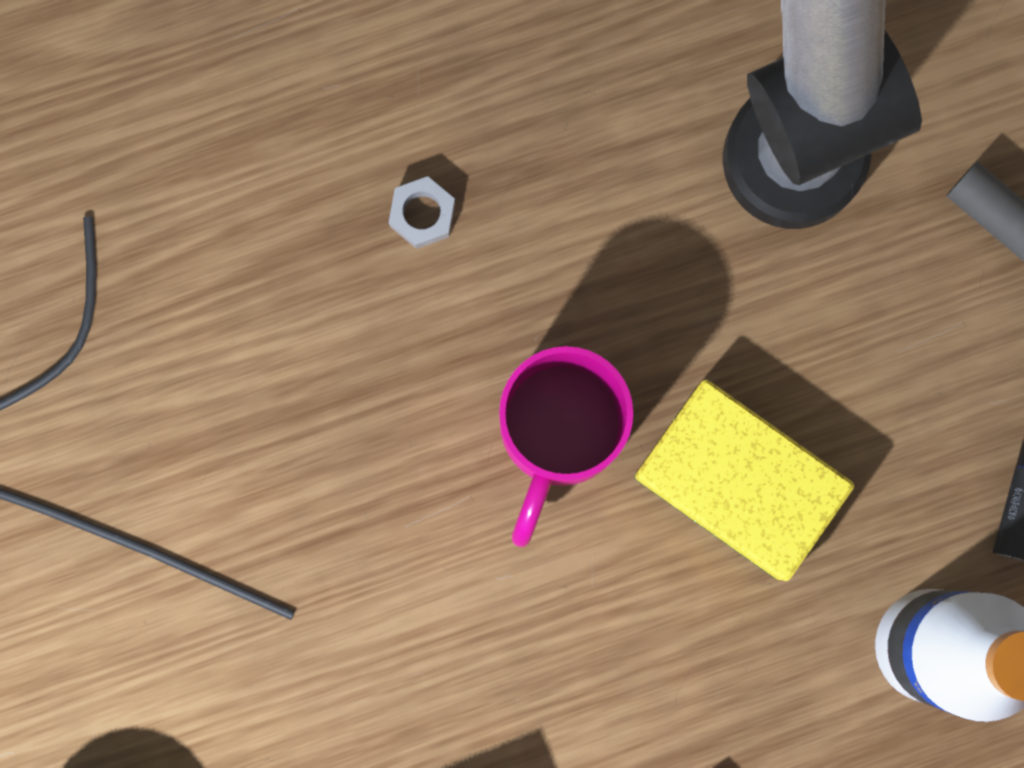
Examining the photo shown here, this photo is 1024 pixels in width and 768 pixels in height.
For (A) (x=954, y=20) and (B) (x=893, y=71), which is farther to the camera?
(A) (x=954, y=20)

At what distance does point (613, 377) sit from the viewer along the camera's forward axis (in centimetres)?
117.1

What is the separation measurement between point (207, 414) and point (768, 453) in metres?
0.298

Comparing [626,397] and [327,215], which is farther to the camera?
[327,215]

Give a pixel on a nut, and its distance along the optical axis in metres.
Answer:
(411, 193), 1.245 metres

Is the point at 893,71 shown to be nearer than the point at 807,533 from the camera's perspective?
Yes

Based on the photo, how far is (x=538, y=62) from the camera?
4.159 feet

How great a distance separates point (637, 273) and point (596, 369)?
0.078m

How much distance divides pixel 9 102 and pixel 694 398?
1.314 feet

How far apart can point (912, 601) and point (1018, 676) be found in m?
0.189

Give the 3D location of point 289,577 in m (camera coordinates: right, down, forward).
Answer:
(-0.118, 0.102, 1.248)

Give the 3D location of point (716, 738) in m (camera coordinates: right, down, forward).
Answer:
(0.108, 0.187, 1.242)

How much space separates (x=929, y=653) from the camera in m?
1.100

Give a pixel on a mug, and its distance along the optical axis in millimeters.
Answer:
(562,423), 1250 millimeters

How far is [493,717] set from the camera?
1.242m

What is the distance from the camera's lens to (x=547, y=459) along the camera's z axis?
1248 millimetres

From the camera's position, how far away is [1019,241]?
1.238 meters

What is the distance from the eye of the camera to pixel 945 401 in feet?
4.116

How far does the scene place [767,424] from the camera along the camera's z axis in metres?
1.217
